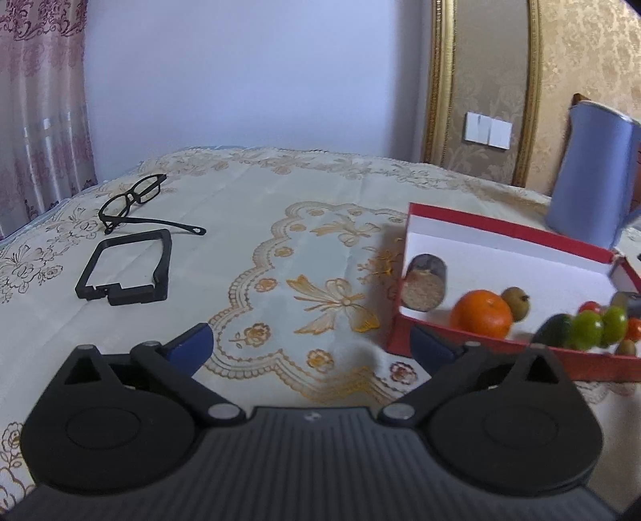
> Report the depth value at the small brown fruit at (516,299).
18.5 cm.
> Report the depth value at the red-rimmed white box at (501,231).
28.8 cm.
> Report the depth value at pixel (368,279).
24.6 cm.
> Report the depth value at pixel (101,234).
30.2 cm.
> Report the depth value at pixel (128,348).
16.7 cm.
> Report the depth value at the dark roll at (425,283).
19.9 cm.
